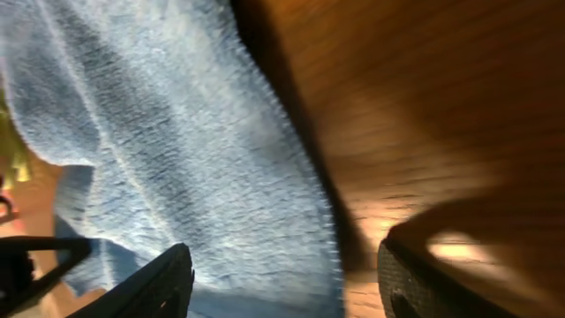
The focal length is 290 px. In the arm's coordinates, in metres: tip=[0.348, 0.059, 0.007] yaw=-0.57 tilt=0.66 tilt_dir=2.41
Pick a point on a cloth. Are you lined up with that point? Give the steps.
Cloth: pixel (146, 109)
Spot straight below the gripper: (309, 237)
Gap right in the image ~ -0.089 m
Gap up in the image ~ 0.040 m
Image right, in the arm's axes = (cos(yaw), sin(yaw)) = (cos(-0.57), sin(-0.57)) = (0.842, -0.540)
Image up, in the arm's axes = (-sin(yaw), cos(yaw)) = (0.540, 0.842)
Move = gap right * image right + gap up * image up = -0.089 * (0.842, -0.540) + 0.040 * (0.540, 0.842) = (-0.053, 0.082) m
Target = tip + move = (0.348, 0.059) + (-0.053, 0.082) = (0.295, 0.141) m
Length of the move = sqrt((-0.053)**2 + 0.082**2) = 0.098 m
Lined up (within 0.02 m)? 0.098 >= 0.02, so no
